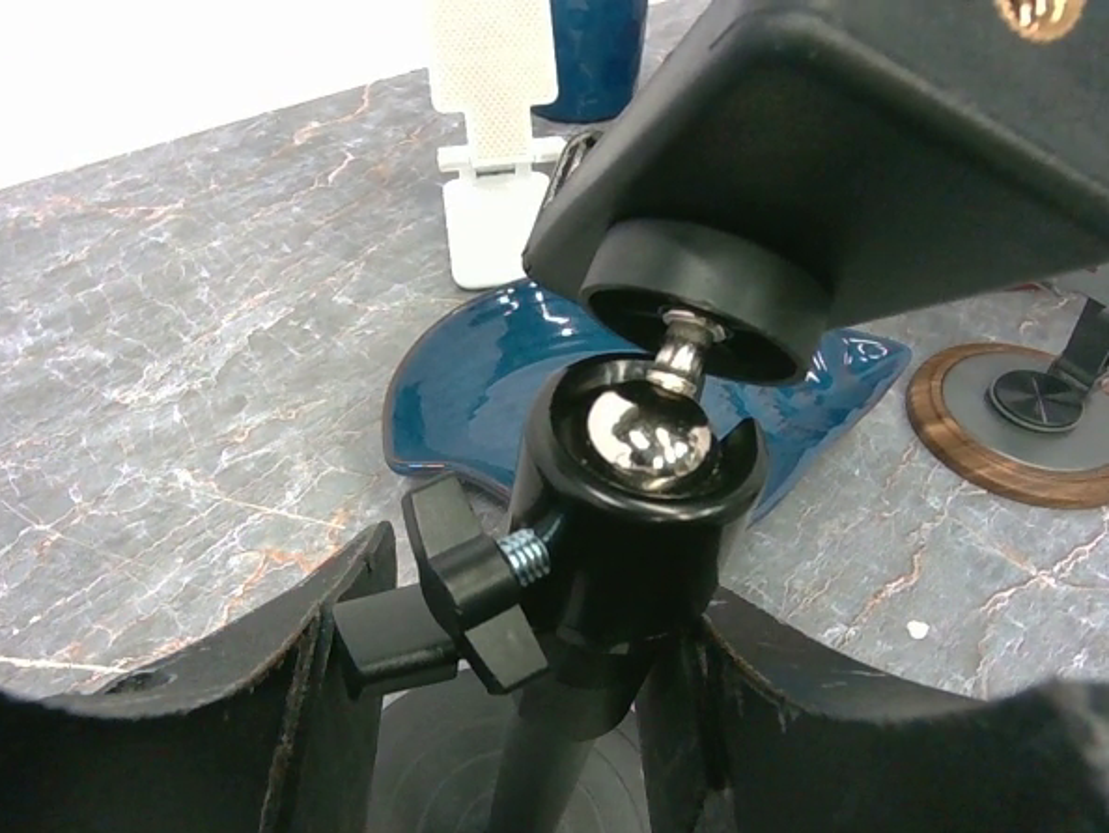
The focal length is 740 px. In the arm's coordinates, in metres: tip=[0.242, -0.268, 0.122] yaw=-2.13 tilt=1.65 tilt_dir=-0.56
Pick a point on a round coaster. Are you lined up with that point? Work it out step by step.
Round coaster: at (1027, 465)
Where the gripper would land if lowered vertically: (531, 757)
Error right in the picture ≈ 0.198 m
Error up in the picture ≈ 0.105 m
Picture right, in the arm's axes = (cos(yaw), sin(yaw)) = (cos(-2.13), sin(-2.13)) = (-0.531, -0.848)
Picture up, in the arm's axes = (-sin(yaw), cos(yaw)) = (0.848, -0.531)
Move = error right × picture right + error up × picture up = 0.198 × (-0.531, -0.848) + 0.105 × (0.848, -0.531) = (-0.016, -0.224) m
Goal = tip + move = (0.242, -0.268) + (-0.016, -0.224) = (0.226, -0.492) m
Length of the move = √((-0.016)² + (-0.224)²) = 0.225 m
Lined up (within 0.02 m)? 0.225 ≥ 0.02, so no
